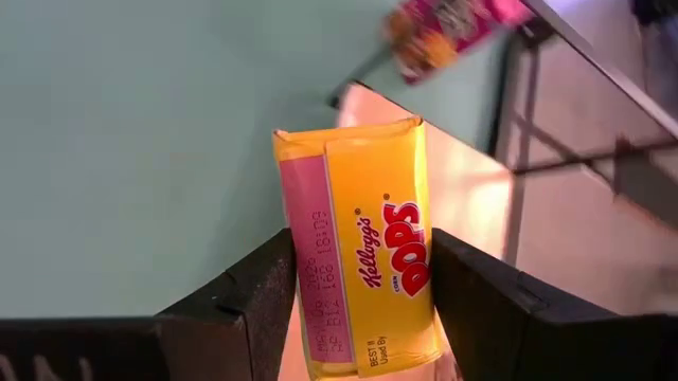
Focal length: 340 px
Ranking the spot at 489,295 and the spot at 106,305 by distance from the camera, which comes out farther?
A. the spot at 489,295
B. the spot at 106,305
B
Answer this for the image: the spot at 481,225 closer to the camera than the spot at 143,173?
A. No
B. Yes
A
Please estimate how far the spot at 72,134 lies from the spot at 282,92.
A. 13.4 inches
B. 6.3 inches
B
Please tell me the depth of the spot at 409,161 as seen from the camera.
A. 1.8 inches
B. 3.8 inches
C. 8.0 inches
B
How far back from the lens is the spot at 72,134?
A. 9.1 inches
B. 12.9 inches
A
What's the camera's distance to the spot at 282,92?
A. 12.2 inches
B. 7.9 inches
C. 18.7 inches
A
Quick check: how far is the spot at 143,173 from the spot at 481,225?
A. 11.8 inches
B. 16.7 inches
A
